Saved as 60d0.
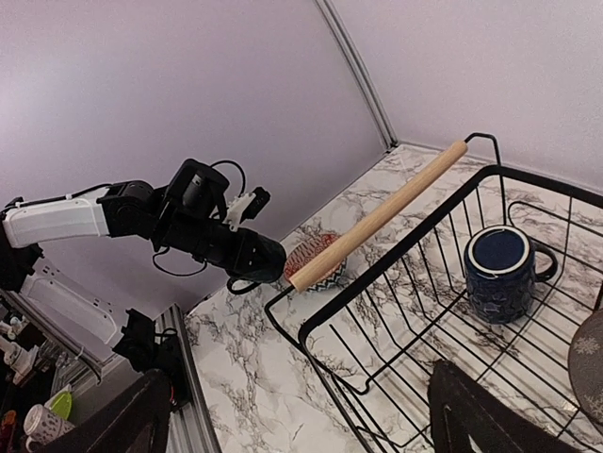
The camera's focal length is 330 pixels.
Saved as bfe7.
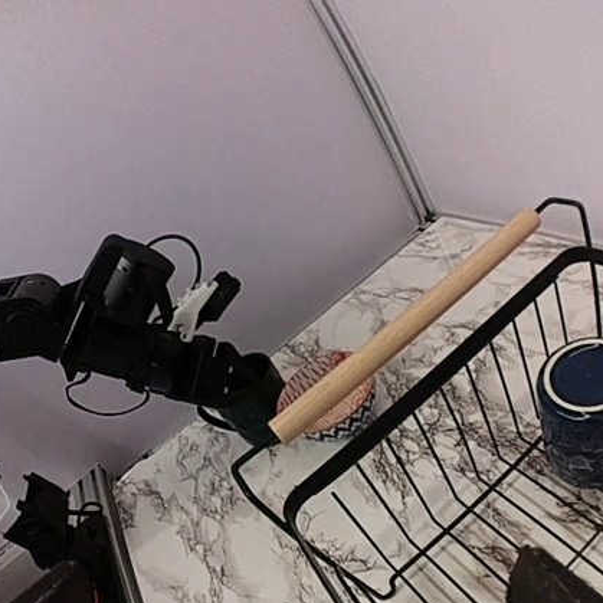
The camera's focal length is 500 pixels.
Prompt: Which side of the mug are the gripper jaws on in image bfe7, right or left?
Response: left

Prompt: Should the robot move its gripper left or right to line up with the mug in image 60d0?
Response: right

